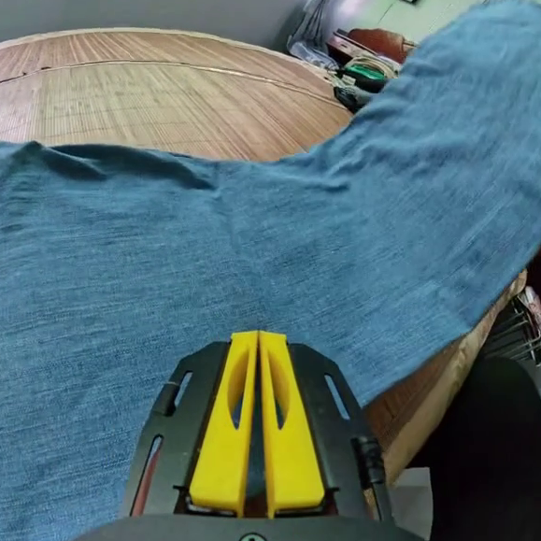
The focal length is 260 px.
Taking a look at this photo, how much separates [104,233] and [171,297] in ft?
0.20

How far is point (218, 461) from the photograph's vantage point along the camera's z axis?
57 millimetres

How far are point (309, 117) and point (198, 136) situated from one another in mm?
331

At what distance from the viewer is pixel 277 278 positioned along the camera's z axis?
182mm

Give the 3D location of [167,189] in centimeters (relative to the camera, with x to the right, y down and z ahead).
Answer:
(-7.5, -6.4, 19.0)

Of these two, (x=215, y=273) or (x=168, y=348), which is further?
(x=215, y=273)

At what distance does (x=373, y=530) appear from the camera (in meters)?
0.04

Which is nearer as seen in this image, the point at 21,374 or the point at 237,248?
the point at 21,374

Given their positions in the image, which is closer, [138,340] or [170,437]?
[170,437]

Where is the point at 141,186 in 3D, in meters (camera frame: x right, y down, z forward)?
(-0.093, -0.067, 0.182)

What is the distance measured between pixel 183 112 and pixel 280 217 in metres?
0.22

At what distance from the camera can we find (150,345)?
0.395 feet

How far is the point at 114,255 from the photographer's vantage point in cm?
14.1

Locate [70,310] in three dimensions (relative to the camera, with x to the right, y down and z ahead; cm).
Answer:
(-10.2, 1.5, 11.1)

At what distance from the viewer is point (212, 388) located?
0.08 metres

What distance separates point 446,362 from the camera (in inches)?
9.49

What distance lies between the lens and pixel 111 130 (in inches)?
9.13

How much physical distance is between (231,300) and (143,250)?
0.06 metres

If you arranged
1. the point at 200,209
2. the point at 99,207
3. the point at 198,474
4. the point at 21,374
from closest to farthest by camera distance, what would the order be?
1. the point at 198,474
2. the point at 21,374
3. the point at 99,207
4. the point at 200,209

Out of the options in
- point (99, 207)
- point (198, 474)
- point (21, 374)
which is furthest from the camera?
point (99, 207)

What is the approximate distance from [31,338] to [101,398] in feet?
0.16

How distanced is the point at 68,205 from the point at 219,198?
0.11 m

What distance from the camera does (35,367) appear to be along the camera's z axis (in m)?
0.09
